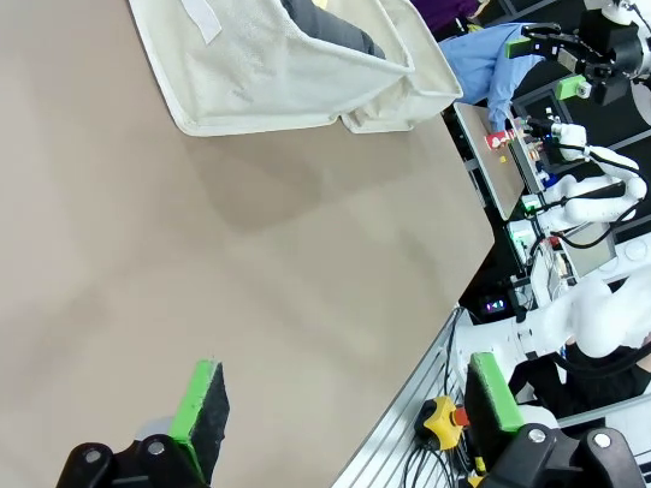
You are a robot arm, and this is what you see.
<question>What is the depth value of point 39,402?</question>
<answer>0.191 m</answer>
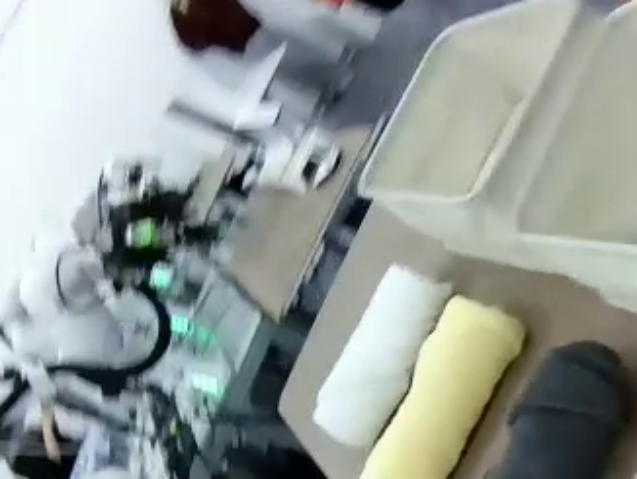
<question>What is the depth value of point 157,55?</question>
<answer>4.580 m</answer>
